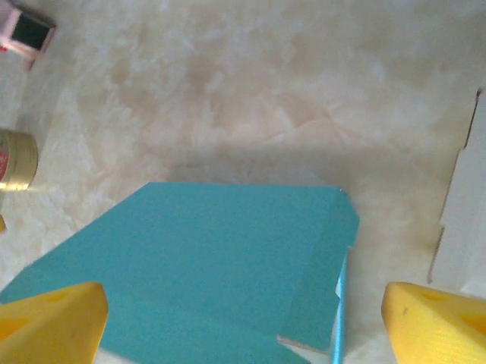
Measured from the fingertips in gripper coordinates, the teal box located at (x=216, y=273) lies 0.6 inches left, 1.7 inches down and 2.3 inches forward.
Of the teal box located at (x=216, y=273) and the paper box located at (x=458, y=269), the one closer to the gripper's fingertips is the teal box.
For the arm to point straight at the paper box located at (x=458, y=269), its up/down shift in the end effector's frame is 2.7 inches down.
